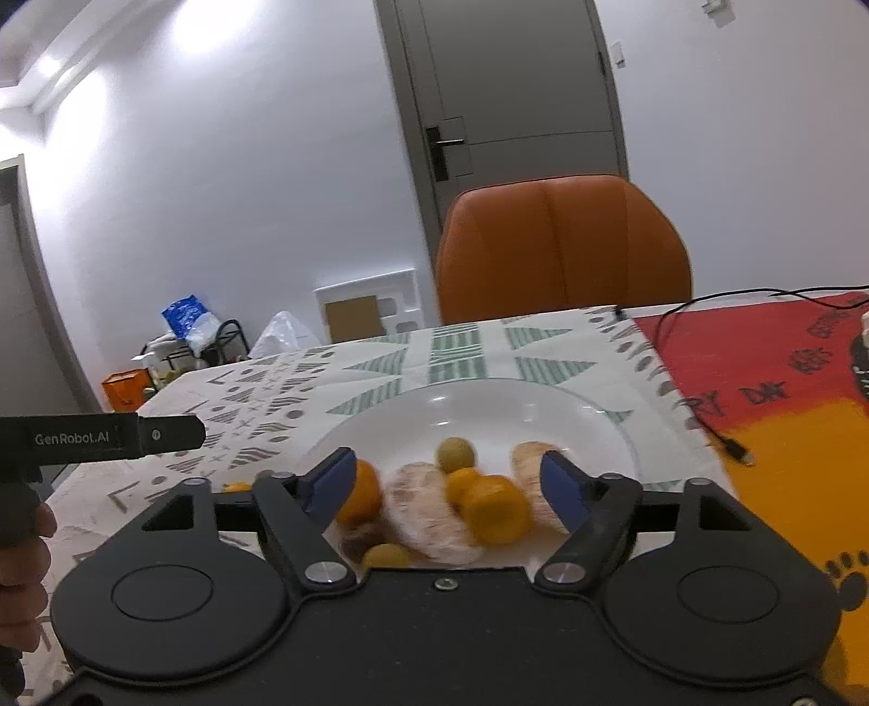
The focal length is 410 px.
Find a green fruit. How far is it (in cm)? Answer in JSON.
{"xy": [454, 454], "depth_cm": 25.7}
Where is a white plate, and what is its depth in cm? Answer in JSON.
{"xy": [499, 415], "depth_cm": 28.4}
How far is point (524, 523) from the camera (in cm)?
19.6
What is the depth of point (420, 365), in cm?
42.6
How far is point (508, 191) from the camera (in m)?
0.72
